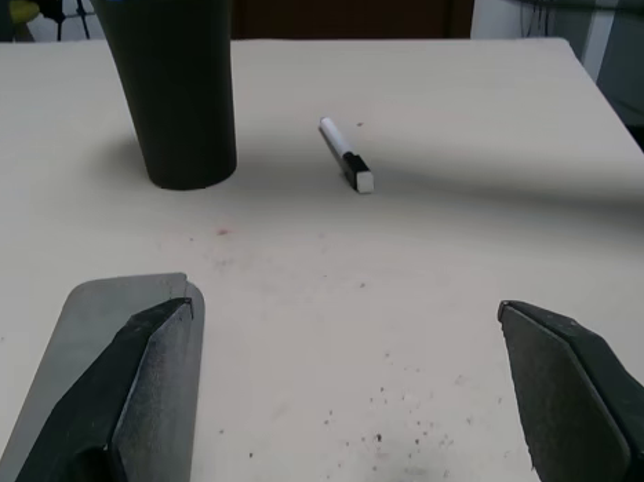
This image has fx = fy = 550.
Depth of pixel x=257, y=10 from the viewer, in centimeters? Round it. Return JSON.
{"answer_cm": 209}

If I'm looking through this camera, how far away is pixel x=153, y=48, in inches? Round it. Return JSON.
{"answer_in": 11}

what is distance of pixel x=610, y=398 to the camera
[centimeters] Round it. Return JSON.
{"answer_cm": 8}

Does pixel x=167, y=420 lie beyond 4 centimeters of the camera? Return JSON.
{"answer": true}

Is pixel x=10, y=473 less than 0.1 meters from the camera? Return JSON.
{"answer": false}

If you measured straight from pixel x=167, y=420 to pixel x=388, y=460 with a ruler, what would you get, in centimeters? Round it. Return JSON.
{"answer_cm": 11}

